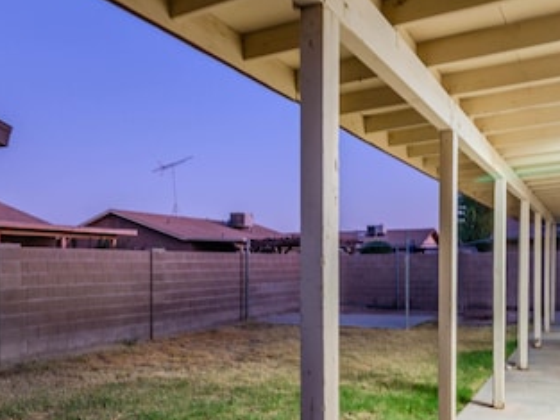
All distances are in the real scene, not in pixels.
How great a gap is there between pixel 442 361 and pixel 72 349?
19.3 feet

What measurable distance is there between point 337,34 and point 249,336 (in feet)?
27.6

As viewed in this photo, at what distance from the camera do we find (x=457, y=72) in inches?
135

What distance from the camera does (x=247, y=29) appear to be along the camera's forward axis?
8.80 feet

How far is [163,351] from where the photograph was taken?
26.9 feet

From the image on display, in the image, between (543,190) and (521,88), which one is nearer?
(521,88)

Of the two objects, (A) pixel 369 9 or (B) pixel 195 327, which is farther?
(B) pixel 195 327

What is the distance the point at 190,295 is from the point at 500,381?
20.9 feet

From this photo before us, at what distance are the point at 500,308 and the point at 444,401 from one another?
220 centimetres

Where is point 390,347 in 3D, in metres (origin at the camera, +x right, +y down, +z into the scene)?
(1.65, 2.08, 8.50)

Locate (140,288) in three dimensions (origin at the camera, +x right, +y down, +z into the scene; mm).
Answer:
(-2292, 1301, 9112)

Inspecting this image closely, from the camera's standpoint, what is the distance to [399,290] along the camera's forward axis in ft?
51.0

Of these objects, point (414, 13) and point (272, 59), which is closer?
point (414, 13)

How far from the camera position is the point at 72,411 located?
4.79m

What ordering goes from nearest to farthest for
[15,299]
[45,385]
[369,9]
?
1. [369,9]
2. [45,385]
3. [15,299]

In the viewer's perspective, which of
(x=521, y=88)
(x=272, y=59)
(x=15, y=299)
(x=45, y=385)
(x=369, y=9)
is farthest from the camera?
(x=15, y=299)

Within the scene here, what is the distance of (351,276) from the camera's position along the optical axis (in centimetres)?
1612

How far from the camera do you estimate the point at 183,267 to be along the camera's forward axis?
10.2m

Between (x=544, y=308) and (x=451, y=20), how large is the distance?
9721 mm

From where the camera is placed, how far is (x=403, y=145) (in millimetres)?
5181

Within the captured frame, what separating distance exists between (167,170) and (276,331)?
20215 mm

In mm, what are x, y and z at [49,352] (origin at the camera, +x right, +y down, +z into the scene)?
(-3094, 1923, 7328)

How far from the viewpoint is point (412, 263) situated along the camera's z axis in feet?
50.1
